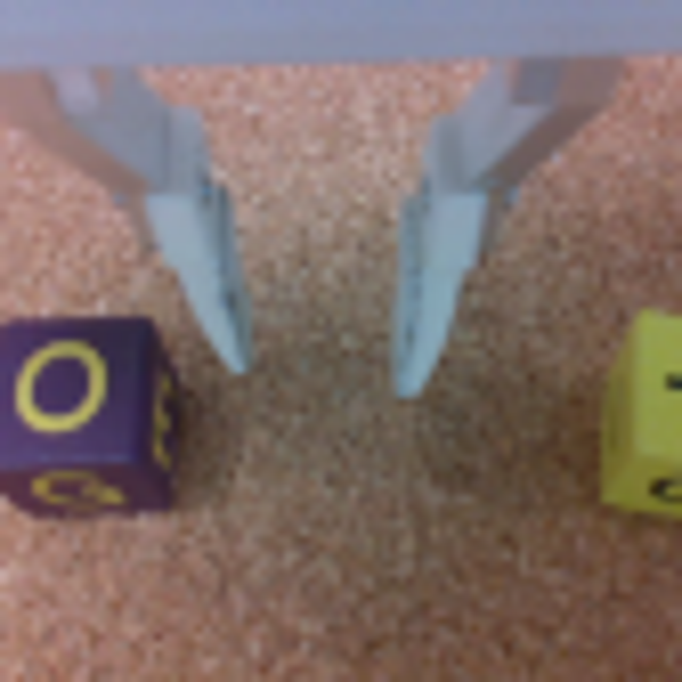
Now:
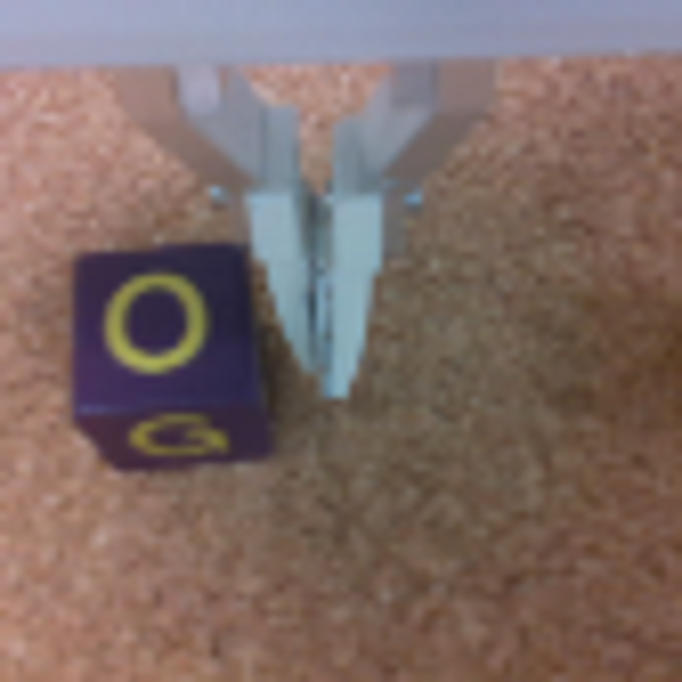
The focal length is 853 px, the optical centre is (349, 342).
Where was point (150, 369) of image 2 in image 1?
[49, 428]
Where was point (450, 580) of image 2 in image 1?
[316, 639]
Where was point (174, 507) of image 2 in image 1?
[75, 553]
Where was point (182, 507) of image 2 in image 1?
[82, 553]
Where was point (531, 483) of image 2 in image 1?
[404, 553]
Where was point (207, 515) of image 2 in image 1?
[103, 562]
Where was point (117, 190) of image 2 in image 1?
[70, 257]
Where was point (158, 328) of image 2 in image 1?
[61, 391]
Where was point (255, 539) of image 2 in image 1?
[145, 588]
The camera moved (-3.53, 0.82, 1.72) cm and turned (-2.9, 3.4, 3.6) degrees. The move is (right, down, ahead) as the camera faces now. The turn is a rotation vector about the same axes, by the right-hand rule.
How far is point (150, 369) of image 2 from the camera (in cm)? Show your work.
Match in image 1: (49, 428)
Lens distortion: small
Without the rotation = (49, 428) rotated by (2.9, -3.4, -3.6) degrees = (-3, 407)
Shift in x = -3 - 150 = -153 px
Pixels from centre = -3 - 349 = -352 px
Depth = (focal length * move right - pixels from centre * move ahead) / shift = (853 * (-3.53) - (-352) * 1.72) / (-153) = (-3011.09 - (-605.44)) / (-153) = -2405.65 / (-153) = 15.7 cm
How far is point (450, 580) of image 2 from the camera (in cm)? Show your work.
Match in image 1: (316, 639)
Lens distortion: small
Without the rotation = (316, 639) rotated by (2.9, -3.4, -3.6) degrees = (283, 595)
Shift in x = 283 - 450 = -167 px
Pixels from centre = 283 - 349 = -66 px
Depth = (focal length * move right - pixels from centre * move ahead) / shift = (853 * (-3.53) - (-66) * 1.72) / (-167) = (-3011.09 - (-113.52)) / (-167) = -2897.57 / (-167) = 17.4 cm
